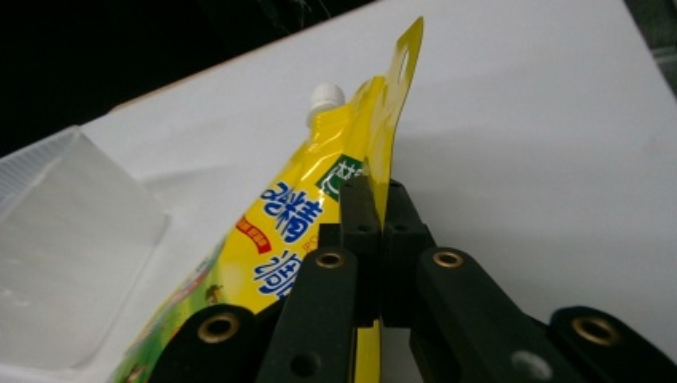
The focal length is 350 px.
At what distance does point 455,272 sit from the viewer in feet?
0.221

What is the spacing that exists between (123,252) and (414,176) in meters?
0.213

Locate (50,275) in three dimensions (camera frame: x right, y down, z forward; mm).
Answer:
(-173, 51, 207)

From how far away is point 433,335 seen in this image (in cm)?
7.0

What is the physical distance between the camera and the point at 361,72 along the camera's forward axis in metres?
0.286

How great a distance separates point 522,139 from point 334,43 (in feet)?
0.754

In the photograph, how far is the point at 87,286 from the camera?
225mm

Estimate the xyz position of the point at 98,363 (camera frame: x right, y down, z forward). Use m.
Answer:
(-0.153, 0.110, 0.220)

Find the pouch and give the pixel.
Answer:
[336, 192]

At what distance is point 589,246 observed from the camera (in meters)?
0.132

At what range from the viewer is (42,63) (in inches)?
42.86

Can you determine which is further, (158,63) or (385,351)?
(158,63)

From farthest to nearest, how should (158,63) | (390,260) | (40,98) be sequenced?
(158,63)
(40,98)
(390,260)

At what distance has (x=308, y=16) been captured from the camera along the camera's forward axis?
5.833 feet

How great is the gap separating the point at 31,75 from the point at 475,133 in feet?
4.511

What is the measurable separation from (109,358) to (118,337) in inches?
0.49

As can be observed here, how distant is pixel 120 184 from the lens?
0.256m

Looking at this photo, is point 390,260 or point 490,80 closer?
point 390,260
